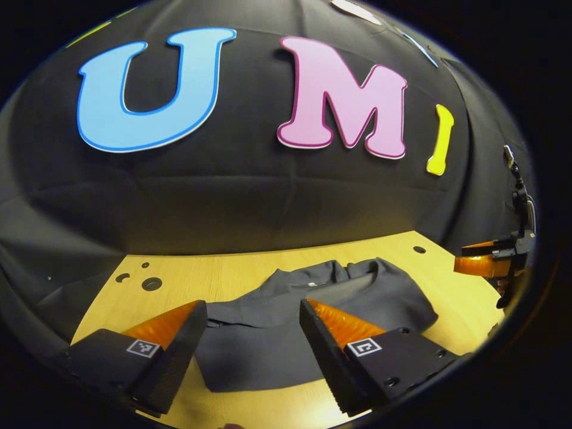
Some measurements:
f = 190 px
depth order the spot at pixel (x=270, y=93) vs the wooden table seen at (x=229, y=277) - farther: wooden table seen at (x=229, y=277)
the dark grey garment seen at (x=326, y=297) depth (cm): 36.8
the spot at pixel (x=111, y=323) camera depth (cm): 19.6
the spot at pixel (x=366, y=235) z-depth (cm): 60.3
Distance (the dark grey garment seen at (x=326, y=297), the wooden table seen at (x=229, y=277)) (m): 0.233
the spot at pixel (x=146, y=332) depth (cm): 6.5
